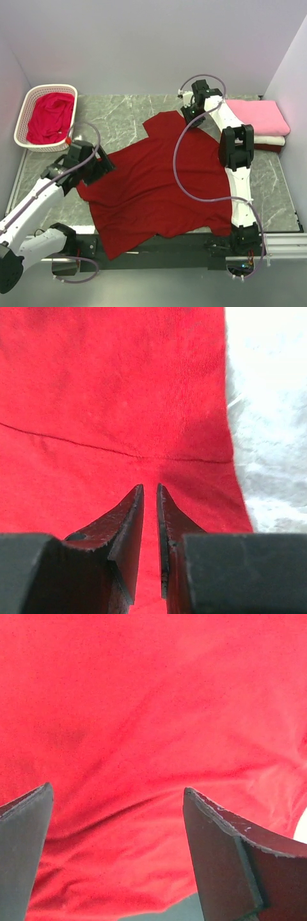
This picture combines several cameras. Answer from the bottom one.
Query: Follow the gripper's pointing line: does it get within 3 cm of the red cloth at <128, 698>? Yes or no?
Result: no
